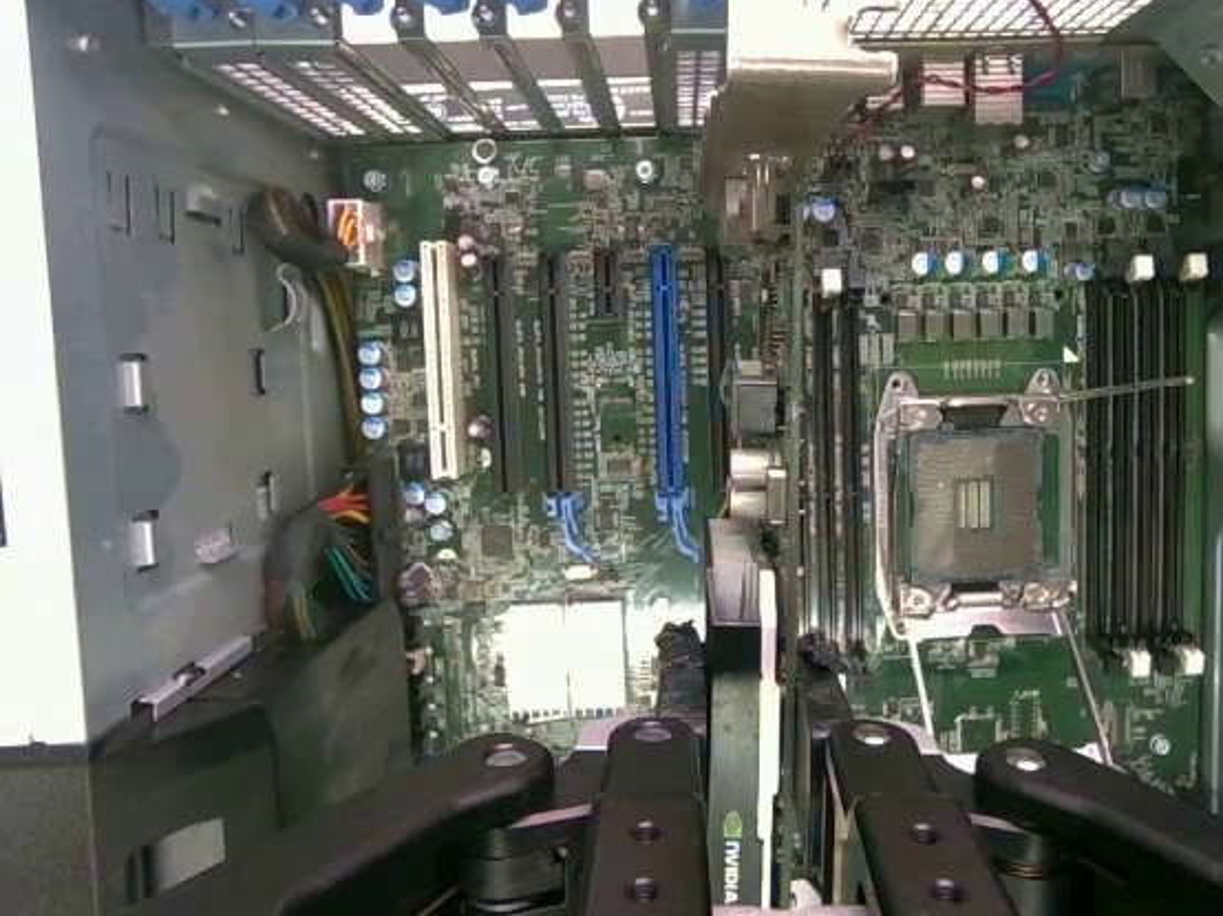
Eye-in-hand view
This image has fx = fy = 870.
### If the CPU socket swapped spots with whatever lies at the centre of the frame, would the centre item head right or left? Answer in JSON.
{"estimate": "right"}

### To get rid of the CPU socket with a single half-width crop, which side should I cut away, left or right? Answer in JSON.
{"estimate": "right"}

